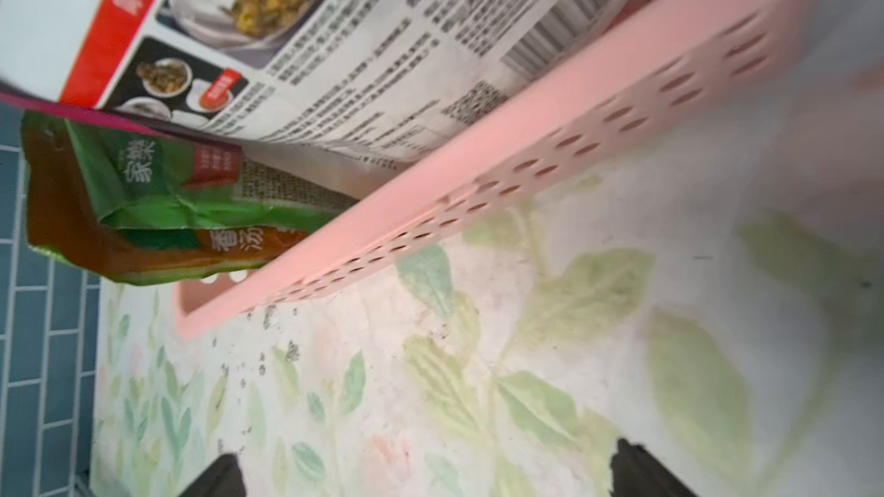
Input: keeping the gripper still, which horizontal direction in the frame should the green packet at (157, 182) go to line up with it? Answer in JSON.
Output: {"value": "right"}
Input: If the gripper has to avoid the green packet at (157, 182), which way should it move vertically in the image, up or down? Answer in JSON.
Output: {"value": "down"}
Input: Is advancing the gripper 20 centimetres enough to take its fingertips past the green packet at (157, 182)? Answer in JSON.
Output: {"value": true}
